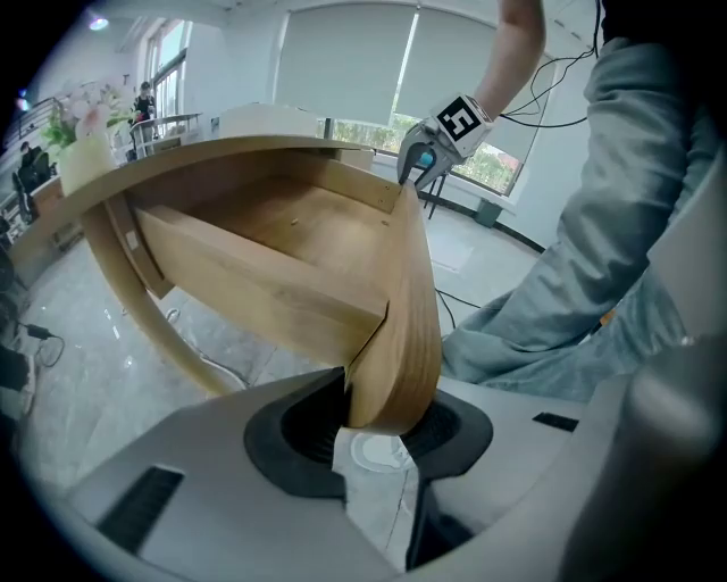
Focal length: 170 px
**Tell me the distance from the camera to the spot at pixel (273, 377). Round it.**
About 38 centimeters

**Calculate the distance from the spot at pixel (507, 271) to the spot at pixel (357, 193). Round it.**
About 130 centimeters

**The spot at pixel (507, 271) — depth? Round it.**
About 107 centimeters

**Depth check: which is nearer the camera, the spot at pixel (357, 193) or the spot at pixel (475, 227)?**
The spot at pixel (357, 193)

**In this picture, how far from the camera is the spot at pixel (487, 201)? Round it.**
About 169 centimeters

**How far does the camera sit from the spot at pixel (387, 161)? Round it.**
About 181 centimeters

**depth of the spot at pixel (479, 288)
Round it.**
About 83 centimeters

